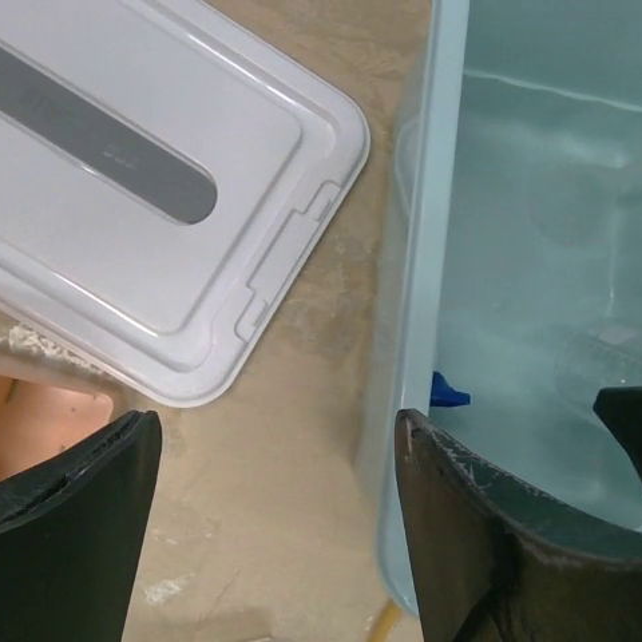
**Question:** Whether the white lid at pixel <86, 147> is to the gripper's right.
[a] Yes
[b] No
**Answer:** [b] No

**Question:** From the jaws, how far left or right is the teal bin at pixel <625, 224>?
[a] left 22.0cm
[b] right 22.0cm
**Answer:** [b] right 22.0cm

**Question:** Given the gripper's current pointing direction, how far ahead of the fingertips is the teal bin at pixel <625, 224>?
[a] 107.7cm
[b] 22.4cm
[c] 10.2cm
[d] 49.2cm
**Answer:** [b] 22.4cm

